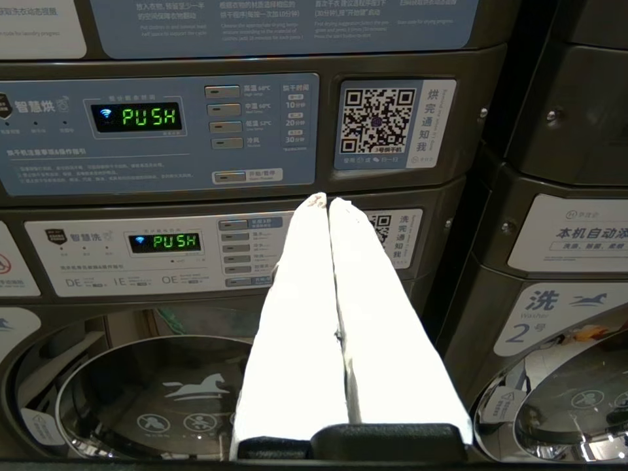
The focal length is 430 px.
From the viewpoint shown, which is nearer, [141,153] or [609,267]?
[141,153]

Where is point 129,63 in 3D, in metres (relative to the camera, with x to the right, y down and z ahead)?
(-0.141, -0.131, 0.318)

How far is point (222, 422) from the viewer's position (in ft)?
2.280

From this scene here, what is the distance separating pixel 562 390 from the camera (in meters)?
0.731

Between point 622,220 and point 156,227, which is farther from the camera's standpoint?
point 622,220

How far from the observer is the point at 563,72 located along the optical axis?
403mm

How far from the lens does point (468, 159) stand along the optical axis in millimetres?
447

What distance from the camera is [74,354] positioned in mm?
546

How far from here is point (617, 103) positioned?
40.0cm

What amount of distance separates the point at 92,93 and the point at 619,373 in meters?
0.843

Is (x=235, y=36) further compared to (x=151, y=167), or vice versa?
(x=151, y=167)

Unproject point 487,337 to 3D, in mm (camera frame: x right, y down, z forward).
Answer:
(241, 144, 615)

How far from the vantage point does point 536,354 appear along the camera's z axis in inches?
25.66

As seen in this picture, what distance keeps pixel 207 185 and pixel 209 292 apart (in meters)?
0.142

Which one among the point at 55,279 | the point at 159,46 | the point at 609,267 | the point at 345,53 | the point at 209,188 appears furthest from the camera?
the point at 609,267

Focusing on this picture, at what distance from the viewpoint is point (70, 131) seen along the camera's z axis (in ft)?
1.132

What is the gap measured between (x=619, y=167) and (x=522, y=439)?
57.7cm

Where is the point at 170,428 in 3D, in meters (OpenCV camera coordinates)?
(-0.238, 0.318, 0.690)

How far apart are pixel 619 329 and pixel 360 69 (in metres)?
0.544

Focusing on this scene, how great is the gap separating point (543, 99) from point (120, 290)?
1.562 feet

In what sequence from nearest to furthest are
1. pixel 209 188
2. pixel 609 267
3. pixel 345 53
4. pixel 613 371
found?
pixel 345 53 < pixel 209 188 < pixel 609 267 < pixel 613 371

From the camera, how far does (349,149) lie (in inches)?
15.72

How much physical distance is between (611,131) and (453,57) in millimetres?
180
